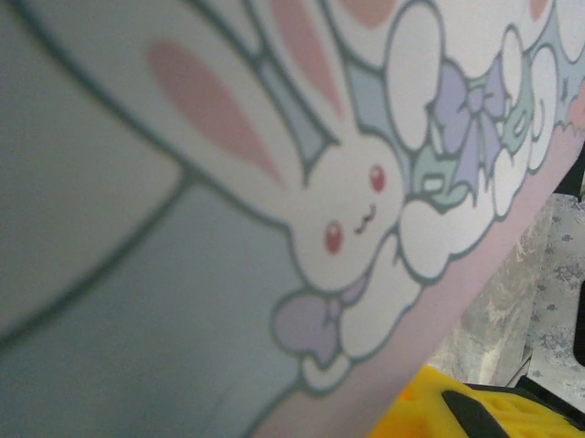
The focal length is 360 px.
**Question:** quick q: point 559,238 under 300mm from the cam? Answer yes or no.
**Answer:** No

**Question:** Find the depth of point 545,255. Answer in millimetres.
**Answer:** Around 576mm

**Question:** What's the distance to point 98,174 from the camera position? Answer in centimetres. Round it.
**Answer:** Around 4cm

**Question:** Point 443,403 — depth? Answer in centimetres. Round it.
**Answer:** Around 6cm

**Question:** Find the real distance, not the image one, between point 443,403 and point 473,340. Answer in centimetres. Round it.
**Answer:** Around 31cm

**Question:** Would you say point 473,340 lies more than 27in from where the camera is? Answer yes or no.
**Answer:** No

